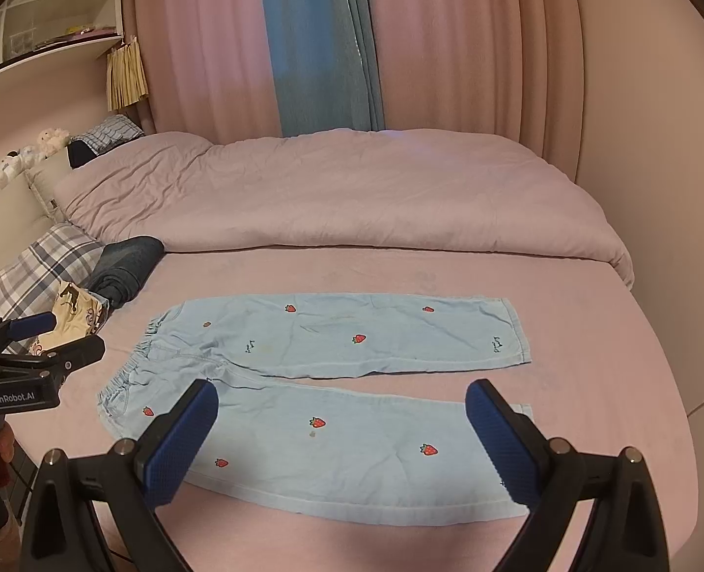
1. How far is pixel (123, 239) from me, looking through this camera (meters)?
Depth: 0.724 m.
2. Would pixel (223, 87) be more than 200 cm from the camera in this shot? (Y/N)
N
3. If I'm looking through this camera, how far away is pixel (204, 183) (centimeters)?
It's roughly 96.6 cm from the lens.
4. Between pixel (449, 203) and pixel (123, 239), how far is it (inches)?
Around 36.5 in, point to point.
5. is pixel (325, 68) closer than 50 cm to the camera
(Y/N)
N
